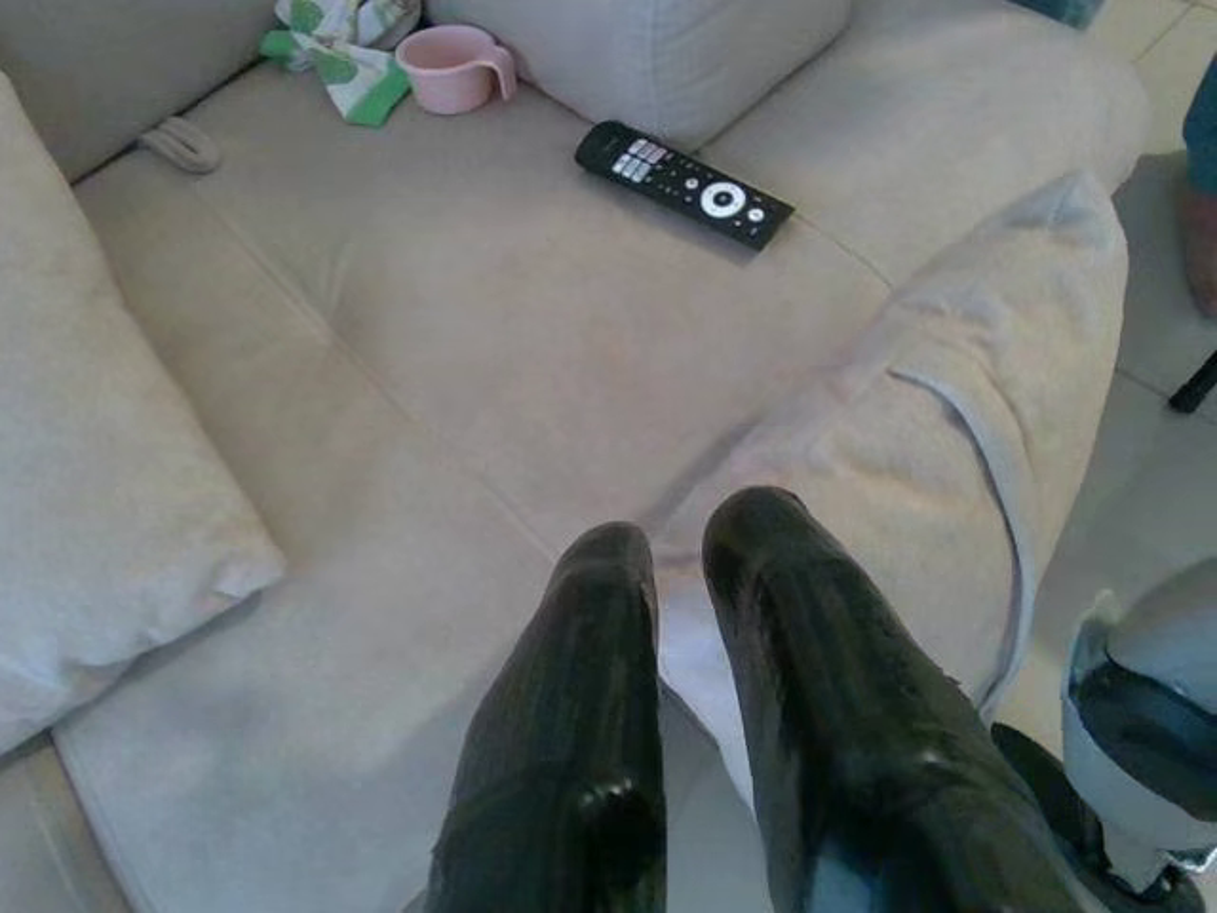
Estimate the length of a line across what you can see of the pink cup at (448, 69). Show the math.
Real size ≈ 7.8 cm
Edges: (411, 81), (506, 51)
Apparent size = √((506 - 411)² + (81 - 51)²) = 100 px
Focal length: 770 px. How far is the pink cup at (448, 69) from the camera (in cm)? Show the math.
Depth = focal length · real size / apparent size = 770 · 7.8 / 100 = 60.1 cm
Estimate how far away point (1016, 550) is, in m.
0.337
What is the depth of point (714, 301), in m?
0.512
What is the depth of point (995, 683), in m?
0.384
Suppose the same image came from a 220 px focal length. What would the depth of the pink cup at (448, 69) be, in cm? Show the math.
Depth = focal length · real size / apparent size = 220 · 7.8 / 100 = 17.2 cm
